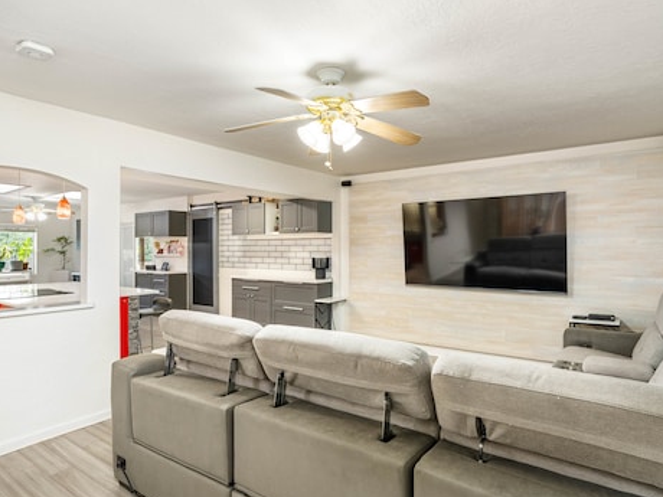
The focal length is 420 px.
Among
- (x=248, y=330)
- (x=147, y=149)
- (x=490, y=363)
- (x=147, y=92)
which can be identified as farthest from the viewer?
(x=147, y=149)

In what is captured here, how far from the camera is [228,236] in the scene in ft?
25.8

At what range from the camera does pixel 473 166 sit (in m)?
5.24

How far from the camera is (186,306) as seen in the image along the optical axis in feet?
27.6

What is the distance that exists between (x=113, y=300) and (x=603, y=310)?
4.88 m

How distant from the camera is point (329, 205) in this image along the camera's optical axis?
643cm

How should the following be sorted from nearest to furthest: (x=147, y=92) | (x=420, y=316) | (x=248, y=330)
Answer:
(x=248, y=330) < (x=147, y=92) < (x=420, y=316)

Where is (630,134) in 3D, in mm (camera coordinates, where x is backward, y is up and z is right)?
(-4050, 1135, 2988)

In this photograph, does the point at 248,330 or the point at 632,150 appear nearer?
the point at 248,330

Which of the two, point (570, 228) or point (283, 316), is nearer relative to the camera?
point (570, 228)

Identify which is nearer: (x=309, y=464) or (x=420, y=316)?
(x=309, y=464)

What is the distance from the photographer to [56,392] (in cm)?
332

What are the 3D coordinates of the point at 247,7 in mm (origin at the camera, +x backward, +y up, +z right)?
(-1945, 1121, -389)

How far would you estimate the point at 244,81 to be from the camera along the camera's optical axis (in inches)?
110

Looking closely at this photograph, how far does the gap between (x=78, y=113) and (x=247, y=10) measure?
221 centimetres

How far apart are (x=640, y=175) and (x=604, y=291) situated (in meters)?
1.27

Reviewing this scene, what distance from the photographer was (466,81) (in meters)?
2.78

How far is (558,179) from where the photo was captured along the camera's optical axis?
4687 mm

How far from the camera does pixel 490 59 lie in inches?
96.5

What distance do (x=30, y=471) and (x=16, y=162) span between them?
2117 mm

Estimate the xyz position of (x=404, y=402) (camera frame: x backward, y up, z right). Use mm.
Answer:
(-1530, -567, 271)

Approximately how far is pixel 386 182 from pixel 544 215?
86.5 inches

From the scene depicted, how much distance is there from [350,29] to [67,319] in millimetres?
3044
